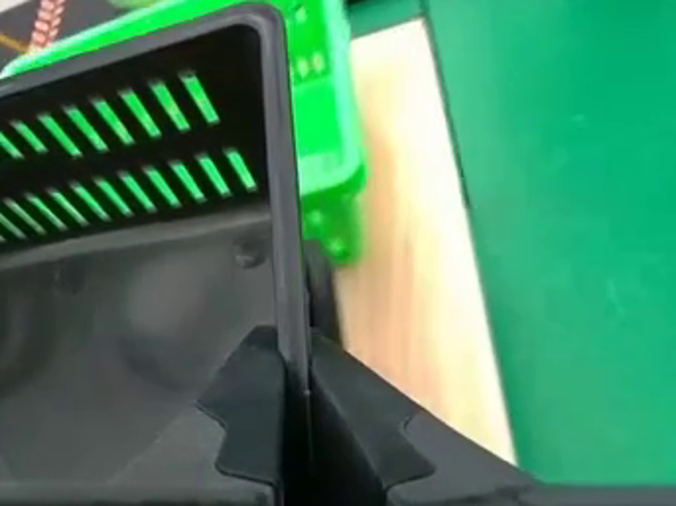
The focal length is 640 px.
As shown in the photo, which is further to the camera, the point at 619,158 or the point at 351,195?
the point at 619,158

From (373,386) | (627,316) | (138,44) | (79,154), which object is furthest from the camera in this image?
(627,316)

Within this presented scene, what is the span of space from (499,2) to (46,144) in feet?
1.33

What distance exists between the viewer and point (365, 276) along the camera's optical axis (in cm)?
23.0

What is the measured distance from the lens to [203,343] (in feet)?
0.52

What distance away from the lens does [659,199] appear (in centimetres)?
37.5

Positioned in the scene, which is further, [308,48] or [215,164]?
[308,48]

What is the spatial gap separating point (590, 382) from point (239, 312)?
0.24 metres

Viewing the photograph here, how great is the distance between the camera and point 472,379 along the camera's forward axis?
0.670ft

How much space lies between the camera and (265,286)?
0.526ft

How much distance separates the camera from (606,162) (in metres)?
0.39

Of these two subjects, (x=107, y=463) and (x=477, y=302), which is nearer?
(x=107, y=463)

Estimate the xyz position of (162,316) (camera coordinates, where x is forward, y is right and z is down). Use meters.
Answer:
(0.165, -0.047, 0.017)

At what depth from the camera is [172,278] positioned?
16.8 cm

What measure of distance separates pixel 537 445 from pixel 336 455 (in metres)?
0.28

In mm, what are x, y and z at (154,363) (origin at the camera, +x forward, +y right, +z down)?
(160, -48, 29)

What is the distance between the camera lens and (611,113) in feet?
1.34

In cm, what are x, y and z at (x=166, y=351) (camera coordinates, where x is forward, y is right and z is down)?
(16.1, -4.5, 2.6)

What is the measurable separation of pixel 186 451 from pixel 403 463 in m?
0.02

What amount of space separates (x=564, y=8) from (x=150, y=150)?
386 mm

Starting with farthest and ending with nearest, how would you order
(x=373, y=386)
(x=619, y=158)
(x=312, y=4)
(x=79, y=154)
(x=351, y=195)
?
1. (x=619, y=158)
2. (x=312, y=4)
3. (x=351, y=195)
4. (x=79, y=154)
5. (x=373, y=386)

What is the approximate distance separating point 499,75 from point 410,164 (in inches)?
9.02

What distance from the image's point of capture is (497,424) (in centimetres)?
19.6
